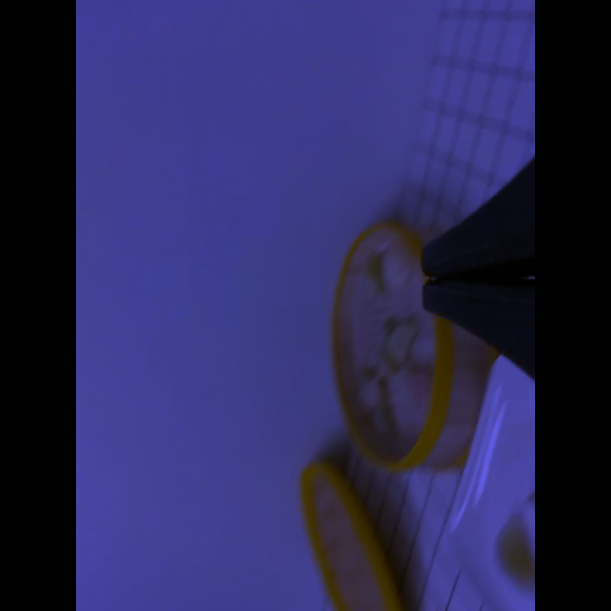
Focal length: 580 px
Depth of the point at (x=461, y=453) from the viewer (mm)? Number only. 514
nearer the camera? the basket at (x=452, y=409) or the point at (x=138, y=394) basket at (x=452, y=409)
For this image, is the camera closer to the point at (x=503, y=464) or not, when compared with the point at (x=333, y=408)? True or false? true
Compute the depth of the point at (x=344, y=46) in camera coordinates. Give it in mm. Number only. 557
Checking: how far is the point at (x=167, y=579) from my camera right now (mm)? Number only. 704
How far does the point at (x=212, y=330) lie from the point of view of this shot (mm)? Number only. 608
